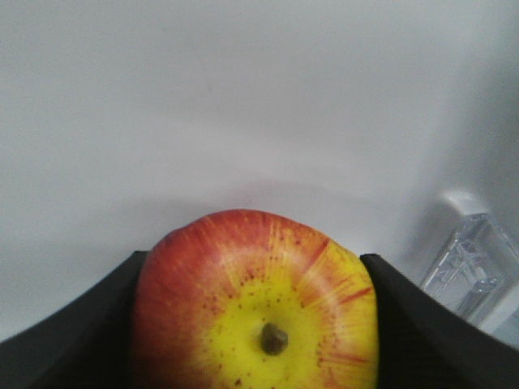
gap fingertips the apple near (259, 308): 25 millimeters
